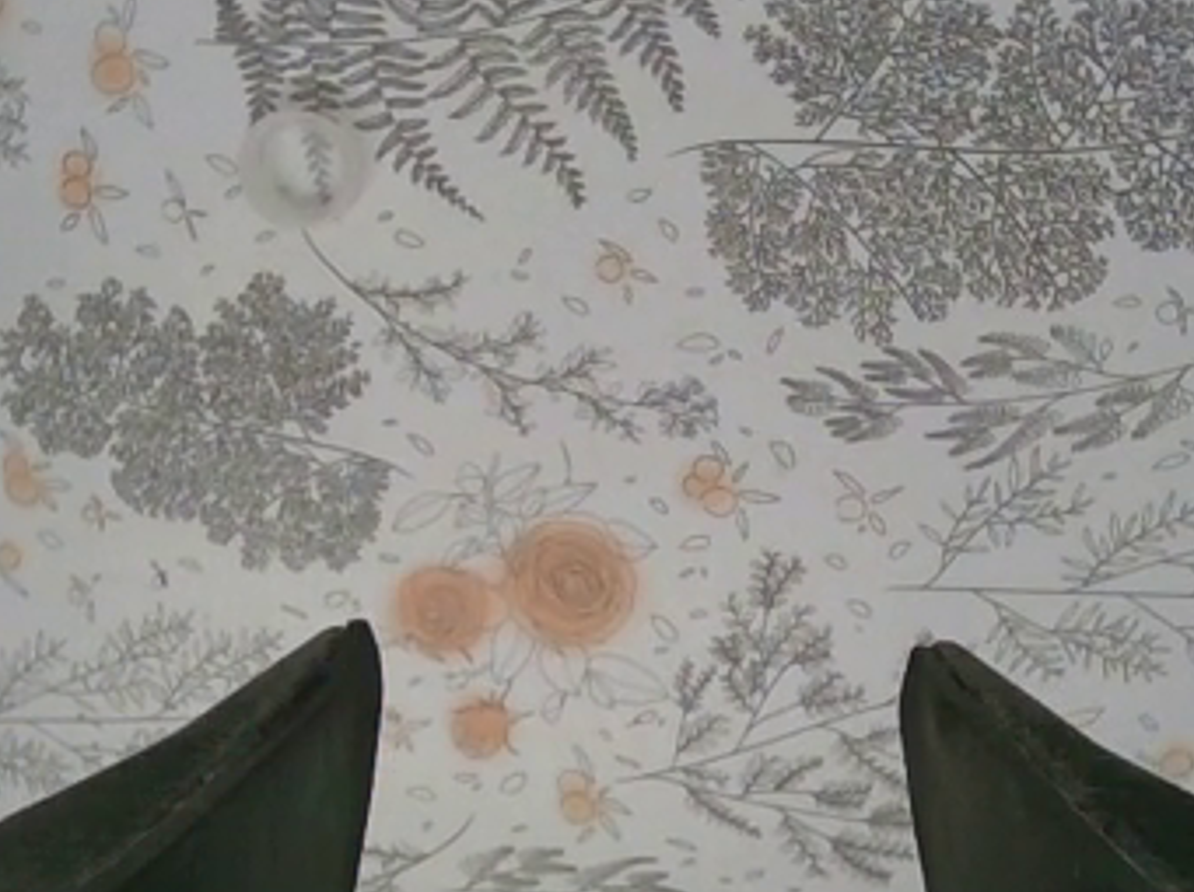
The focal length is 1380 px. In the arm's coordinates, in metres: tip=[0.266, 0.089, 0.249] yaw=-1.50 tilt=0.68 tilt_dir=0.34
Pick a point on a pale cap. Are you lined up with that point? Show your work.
Pale cap: pixel (302, 166)
Where the gripper would land if lowered straight down: (830, 372)
Error right in the image ≈ -0.151 m
Error up in the image ≈ 0.055 m
Image right, in the arm's axes = (cos(yaw), sin(yaw)) = (cos(-1.50), sin(-1.50)) = (0.071, -0.997)
Image up, in the arm's axes = (-sin(yaw), cos(yaw)) = (0.997, 0.071)
Move = error right × image right + error up × image up = -0.151 × (0.071, -0.997) + 0.055 × (0.997, 0.071) = (0.044, 0.154) m
New position = tip + move = (0.266, 0.089) + (0.044, 0.154) = (0.310, 0.243) m
Distance to move = √(0.044² + 0.154²) = 0.160 m
Lined up (within 0.02 m)? 0.160 ≥ 0.02, so no
